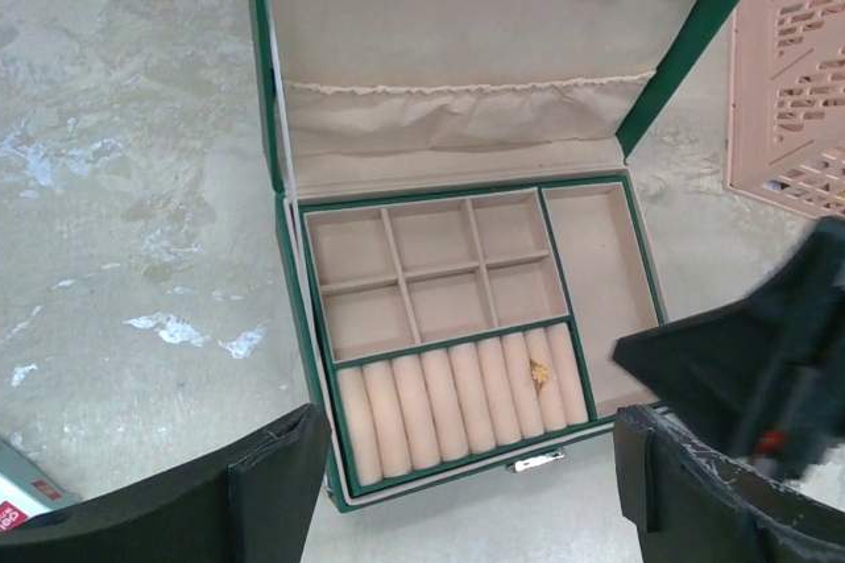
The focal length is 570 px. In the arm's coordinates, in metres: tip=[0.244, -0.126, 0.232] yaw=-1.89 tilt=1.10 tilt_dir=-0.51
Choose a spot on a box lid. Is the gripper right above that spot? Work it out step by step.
Box lid: at (419, 91)
Where the gripper would land: (380, 437)
Offset right in the image: about 0.001 m
Offset up in the image: about 0.169 m
Image right, in the arm's axes = (cos(yaw), sin(yaw)) = (cos(-1.89), sin(-1.89)) = (-0.314, -0.949)
Image up, in the arm's axes = (-sin(yaw), cos(yaw)) = (0.949, -0.314)
Move = offset right * image right + offset up * image up = 0.001 * (-0.314, -0.949) + 0.169 * (0.949, -0.314) = (0.160, -0.054) m
New position = tip + move = (0.244, -0.126) + (0.160, -0.054) = (0.404, -0.180) m
Length of the move = sqrt(0.160^2 + (-0.054)^2) = 0.169 m
Lined up (within 0.02 m)? 0.169 >= 0.02, so no
